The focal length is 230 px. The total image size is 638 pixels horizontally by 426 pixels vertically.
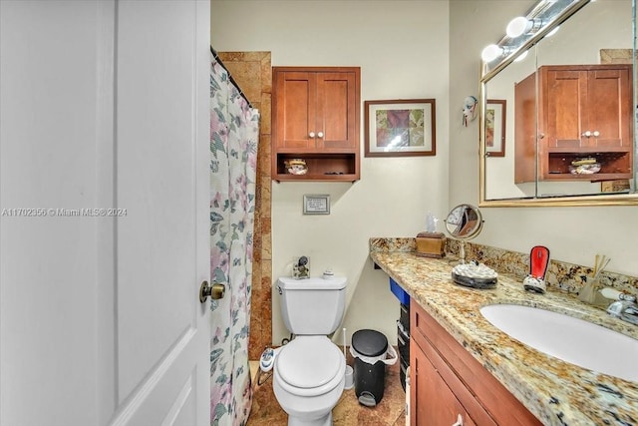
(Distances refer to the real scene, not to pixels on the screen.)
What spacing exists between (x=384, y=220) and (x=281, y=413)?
1.33m

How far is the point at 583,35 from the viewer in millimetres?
834

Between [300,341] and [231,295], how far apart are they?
1.78ft

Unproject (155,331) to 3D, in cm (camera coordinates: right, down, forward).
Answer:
(-32, 23, 45)

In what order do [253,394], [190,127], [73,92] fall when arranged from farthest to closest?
1. [253,394]
2. [190,127]
3. [73,92]

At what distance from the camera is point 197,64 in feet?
2.12

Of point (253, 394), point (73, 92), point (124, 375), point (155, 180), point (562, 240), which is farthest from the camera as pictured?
point (253, 394)

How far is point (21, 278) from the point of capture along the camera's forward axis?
262 millimetres

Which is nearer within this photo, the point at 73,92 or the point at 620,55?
the point at 73,92

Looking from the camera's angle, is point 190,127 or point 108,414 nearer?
point 108,414

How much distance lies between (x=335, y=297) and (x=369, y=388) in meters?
0.52

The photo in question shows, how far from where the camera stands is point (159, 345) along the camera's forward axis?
46 centimetres

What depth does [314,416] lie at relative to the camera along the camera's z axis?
1.03 metres

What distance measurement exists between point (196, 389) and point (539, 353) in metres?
0.84

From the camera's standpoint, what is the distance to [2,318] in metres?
0.25

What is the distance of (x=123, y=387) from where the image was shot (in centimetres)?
36

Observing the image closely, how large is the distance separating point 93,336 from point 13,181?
0.21m

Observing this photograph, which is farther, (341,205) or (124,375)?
(341,205)

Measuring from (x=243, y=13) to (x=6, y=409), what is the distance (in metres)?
2.20

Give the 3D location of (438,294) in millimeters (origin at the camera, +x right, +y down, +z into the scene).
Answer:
(432, 296, 839)

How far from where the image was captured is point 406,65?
1.70 meters

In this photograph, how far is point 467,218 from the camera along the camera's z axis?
1261 millimetres

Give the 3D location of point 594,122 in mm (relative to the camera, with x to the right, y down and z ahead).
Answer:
(955, -314, 802)
